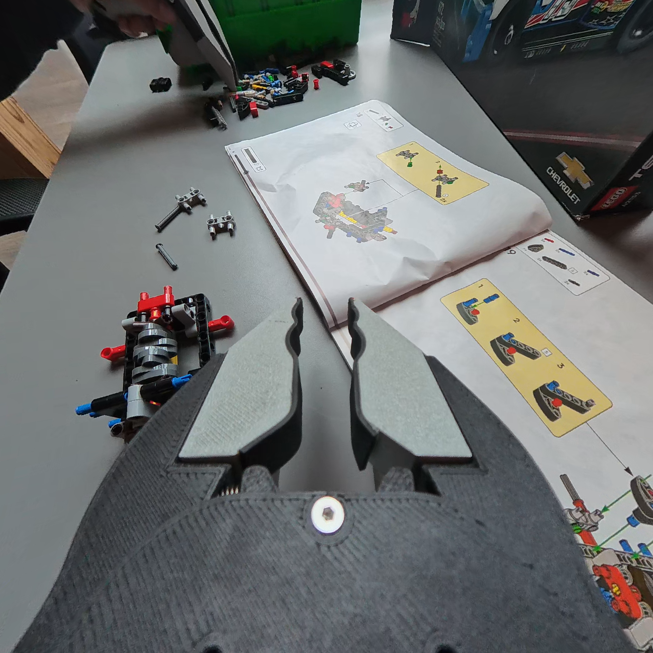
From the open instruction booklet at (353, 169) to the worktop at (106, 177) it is 27.1 centimeters.
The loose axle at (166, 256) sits 22.8 centimeters from the camera.
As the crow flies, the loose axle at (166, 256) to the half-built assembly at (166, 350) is 10.4 centimeters.
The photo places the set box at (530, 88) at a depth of 24.8 centimeters.
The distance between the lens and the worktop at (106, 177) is 30.1 centimeters.
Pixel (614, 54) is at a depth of 18.0 centimeters.
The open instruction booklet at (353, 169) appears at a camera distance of 26.8 centimeters.
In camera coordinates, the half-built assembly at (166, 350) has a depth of 16.3 centimeters.
